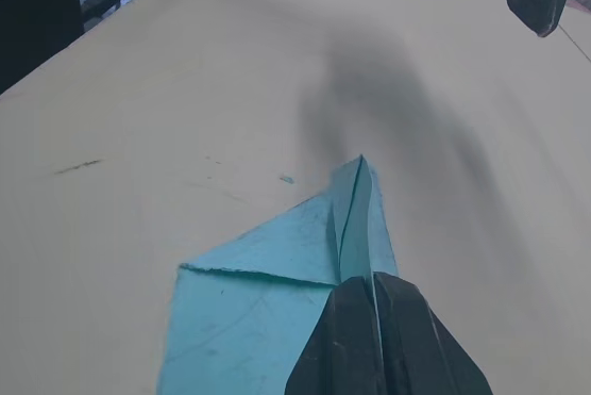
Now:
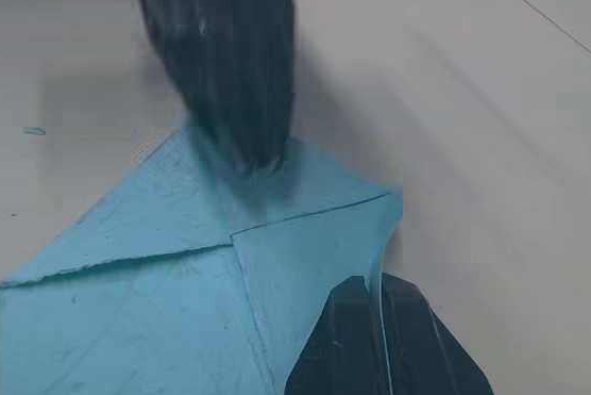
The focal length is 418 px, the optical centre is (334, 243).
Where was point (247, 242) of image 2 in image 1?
hidden
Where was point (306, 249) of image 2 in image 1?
hidden
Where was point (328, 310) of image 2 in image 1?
on the gripper
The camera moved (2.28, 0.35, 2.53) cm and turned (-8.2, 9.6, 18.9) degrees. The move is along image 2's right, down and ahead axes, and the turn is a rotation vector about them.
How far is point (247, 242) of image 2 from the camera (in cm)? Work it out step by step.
In image 1: hidden, so can't triangulate
Depth ≈ 10.9 cm
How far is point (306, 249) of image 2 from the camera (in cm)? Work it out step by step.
In image 1: hidden, so can't triangulate
Depth ≈ 11.1 cm
